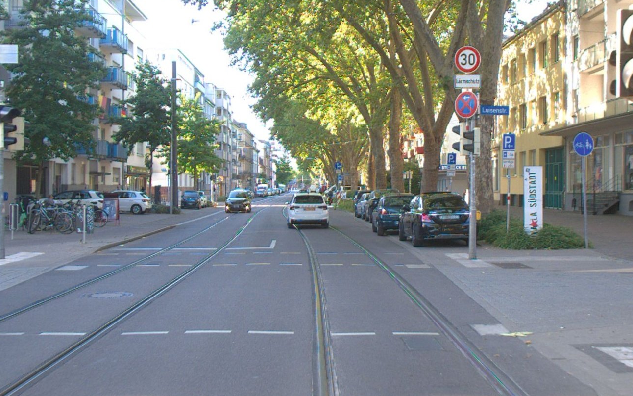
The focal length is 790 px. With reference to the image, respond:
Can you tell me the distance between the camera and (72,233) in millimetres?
27356

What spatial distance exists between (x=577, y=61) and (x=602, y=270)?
3498 centimetres

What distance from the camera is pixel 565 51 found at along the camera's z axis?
1936 inches

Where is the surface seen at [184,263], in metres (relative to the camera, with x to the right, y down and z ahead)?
(-2.83, 1.35, 17.02)

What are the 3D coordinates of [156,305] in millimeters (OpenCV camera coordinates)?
(-2217, 1416, 10999)

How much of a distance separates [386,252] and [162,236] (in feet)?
33.6

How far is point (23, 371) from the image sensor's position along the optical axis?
6.97 metres

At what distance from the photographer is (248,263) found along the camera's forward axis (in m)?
16.9

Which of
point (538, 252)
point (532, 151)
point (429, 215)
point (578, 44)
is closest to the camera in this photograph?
point (538, 252)

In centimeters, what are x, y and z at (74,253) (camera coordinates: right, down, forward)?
(-600, 131, 1980)

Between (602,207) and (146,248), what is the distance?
26562 millimetres

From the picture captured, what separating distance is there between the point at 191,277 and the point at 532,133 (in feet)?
151

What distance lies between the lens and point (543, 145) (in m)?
53.7

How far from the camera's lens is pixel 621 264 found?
16.5 meters

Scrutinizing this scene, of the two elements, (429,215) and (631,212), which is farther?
(631,212)

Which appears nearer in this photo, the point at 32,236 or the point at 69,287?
the point at 69,287

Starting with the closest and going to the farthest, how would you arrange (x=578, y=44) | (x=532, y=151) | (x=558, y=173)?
1. (x=578, y=44)
2. (x=558, y=173)
3. (x=532, y=151)

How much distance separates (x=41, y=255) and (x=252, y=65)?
51.8 metres

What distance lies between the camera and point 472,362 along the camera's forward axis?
7.23 m

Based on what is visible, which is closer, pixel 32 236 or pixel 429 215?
pixel 429 215

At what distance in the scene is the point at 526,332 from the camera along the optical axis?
846cm

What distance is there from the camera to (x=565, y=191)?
49.6 m

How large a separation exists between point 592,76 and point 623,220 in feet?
48.0
